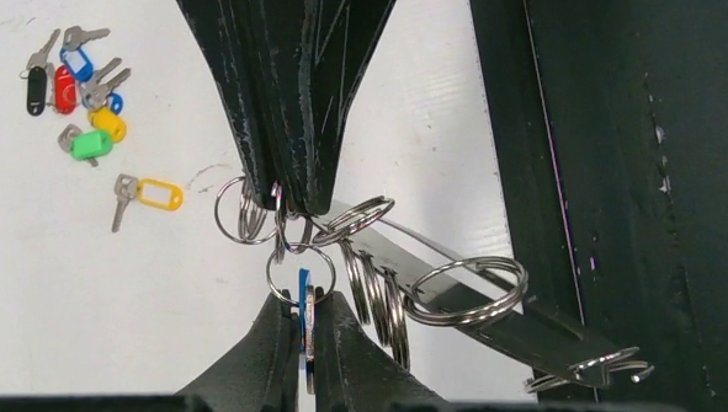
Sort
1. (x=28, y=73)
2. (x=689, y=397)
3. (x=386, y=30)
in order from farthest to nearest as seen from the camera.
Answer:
(x=28, y=73) > (x=386, y=30) > (x=689, y=397)

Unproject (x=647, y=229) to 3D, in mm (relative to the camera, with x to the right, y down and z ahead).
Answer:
(179, 15, 352)

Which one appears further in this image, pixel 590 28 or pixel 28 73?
pixel 28 73

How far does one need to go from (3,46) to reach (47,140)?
122mm

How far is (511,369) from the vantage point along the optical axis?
365 millimetres

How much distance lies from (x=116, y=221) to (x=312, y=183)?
38.9 cm

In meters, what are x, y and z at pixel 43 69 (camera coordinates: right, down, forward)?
(-0.311, -0.133, 0.500)

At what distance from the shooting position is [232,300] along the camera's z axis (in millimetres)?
424

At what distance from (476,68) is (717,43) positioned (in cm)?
14.5

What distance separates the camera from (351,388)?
0.077 m

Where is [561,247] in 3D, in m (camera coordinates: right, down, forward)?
(0.130, 0.028, 0.365)

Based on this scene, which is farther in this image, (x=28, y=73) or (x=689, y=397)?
(x=28, y=73)

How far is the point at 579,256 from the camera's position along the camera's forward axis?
362 millimetres

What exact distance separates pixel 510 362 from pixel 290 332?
29.7 centimetres

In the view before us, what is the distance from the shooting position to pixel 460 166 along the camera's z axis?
0.388m

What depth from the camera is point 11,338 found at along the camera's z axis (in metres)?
0.483

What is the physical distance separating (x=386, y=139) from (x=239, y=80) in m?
0.291

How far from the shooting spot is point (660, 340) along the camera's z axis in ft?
1.122

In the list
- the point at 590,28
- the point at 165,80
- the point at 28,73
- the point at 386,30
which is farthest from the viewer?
the point at 28,73

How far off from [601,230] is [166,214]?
1.103ft

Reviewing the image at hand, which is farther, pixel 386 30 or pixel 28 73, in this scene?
pixel 28 73

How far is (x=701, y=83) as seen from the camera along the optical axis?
13.91 inches

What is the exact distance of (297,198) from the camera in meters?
0.134
